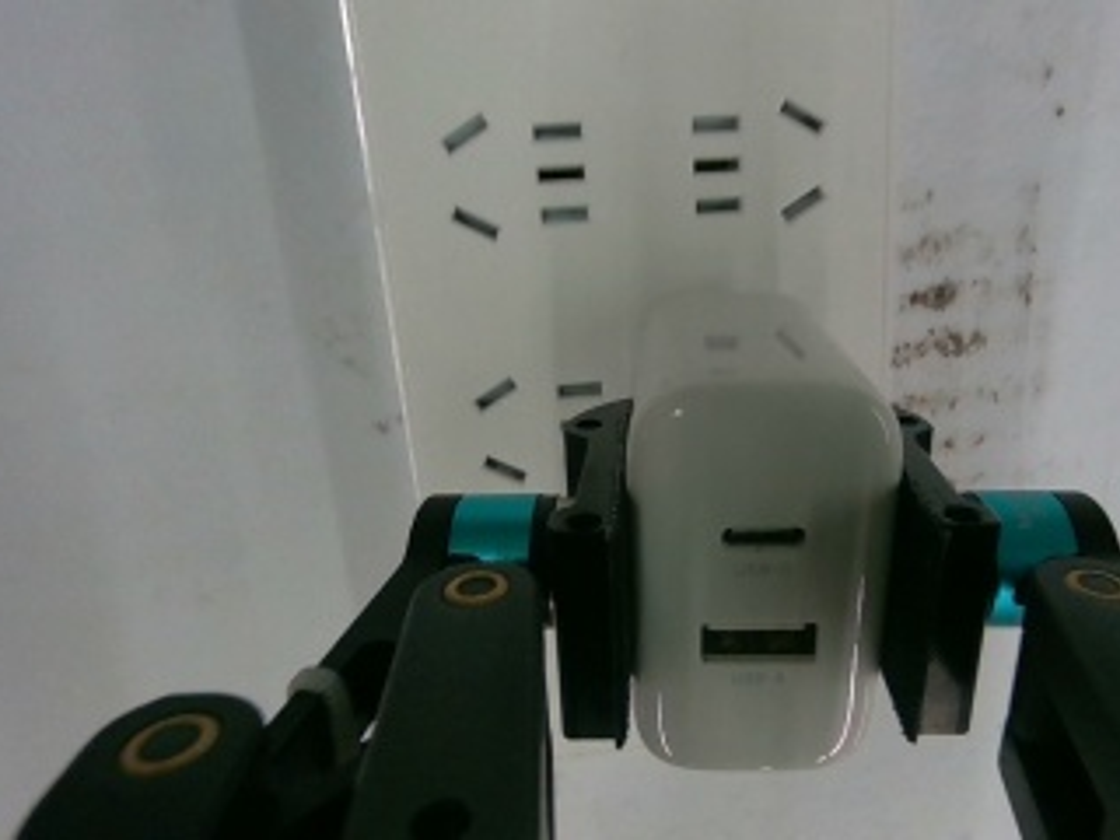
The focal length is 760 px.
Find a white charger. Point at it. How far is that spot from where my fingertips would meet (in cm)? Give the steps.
Where the fingertips would meet: pixel (720, 463), depth ≈ 11.2 cm
White charger: pixel (768, 446), depth ≈ 8.2 cm
Ahead = object depth − fingertip depth = 8.2 − 11.2 = -3.0 cm
Right of the fingertips ≈ 0.3 cm
Down from the fingertips ≈ -0.4 cm
Straight-line distance = √(ahead² + right² + down²) = √((-3.0)² + 0.3² + (-0.4)²) = 3.0 cm
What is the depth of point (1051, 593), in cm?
6.9
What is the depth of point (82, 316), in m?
0.146
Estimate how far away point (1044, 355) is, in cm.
17.0
